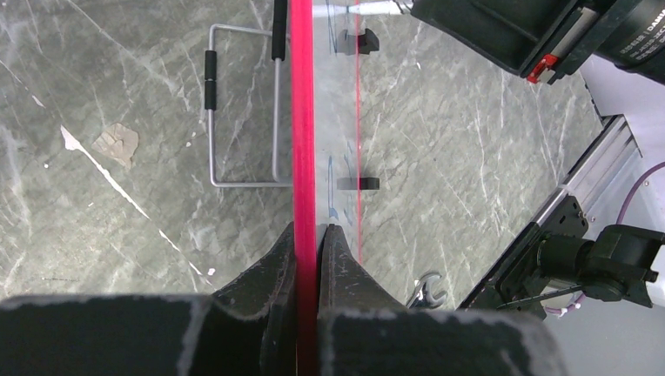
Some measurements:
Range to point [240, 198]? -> The depth is 36.7cm.
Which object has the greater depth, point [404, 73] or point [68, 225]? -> Point [404, 73], it's more distant.
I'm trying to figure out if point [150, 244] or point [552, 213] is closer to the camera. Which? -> Point [150, 244] is the nearer one.
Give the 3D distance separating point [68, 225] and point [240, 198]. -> The distance is about 14.4cm.
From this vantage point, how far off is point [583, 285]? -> The depth is 45.8cm.
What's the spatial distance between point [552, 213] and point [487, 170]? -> Best guess: 14.0cm.
